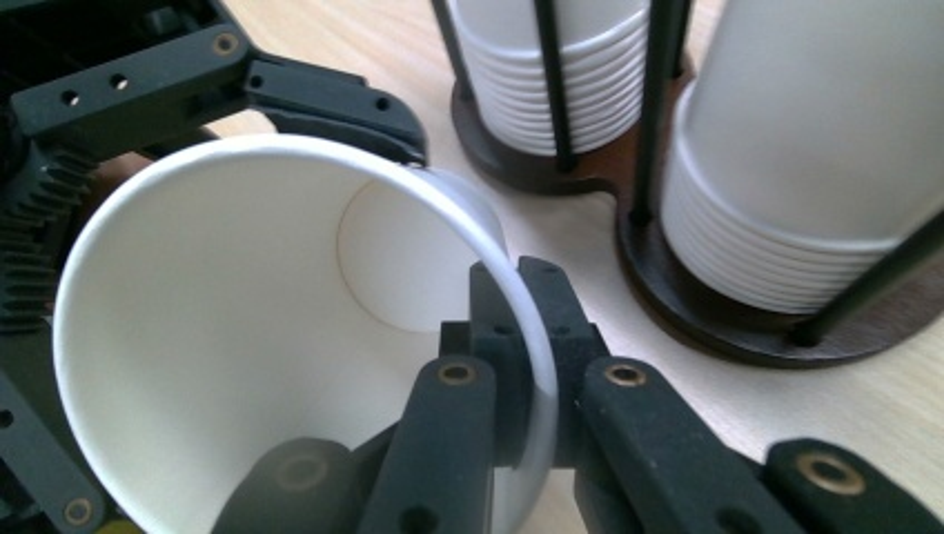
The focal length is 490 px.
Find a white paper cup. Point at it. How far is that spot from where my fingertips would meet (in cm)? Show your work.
Where the fingertips would meet: at (509, 294), depth ≈ 11.2 cm
White paper cup: at (266, 274), depth ≈ 12.1 cm
Forward = object depth − fingertip depth = 12.1 − 11.2 = 0.9 cm
Right of the fingertips ≈ -6.0 cm
Down from the fingertips ≈ -0.4 cm
Distance = √(forward² + right² + down²) = √(0.9² + (-6.0)² + (-0.4)²) = 6.1 cm
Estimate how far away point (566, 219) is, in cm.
19.8
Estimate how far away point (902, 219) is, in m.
0.106
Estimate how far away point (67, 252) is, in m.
0.116
